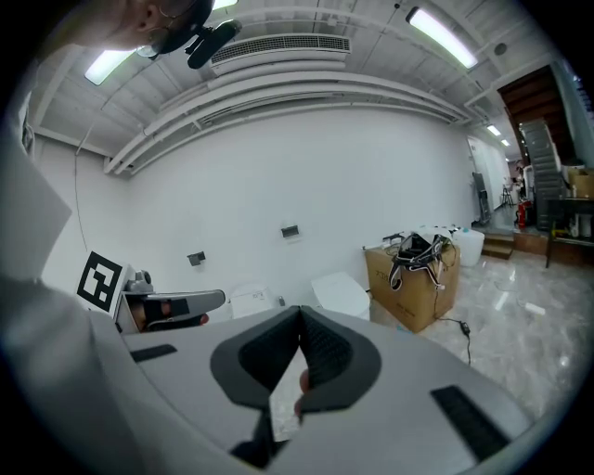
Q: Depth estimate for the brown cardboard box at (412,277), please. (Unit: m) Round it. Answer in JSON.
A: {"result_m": 0.88}
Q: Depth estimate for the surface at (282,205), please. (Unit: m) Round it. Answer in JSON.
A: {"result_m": 1.49}
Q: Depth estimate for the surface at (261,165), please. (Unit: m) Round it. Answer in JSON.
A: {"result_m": 1.43}
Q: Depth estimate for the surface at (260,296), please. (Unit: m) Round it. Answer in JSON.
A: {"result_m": 1.25}
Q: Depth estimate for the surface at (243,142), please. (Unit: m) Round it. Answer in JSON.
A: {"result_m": 1.39}
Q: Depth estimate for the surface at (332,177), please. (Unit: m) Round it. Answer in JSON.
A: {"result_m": 1.51}
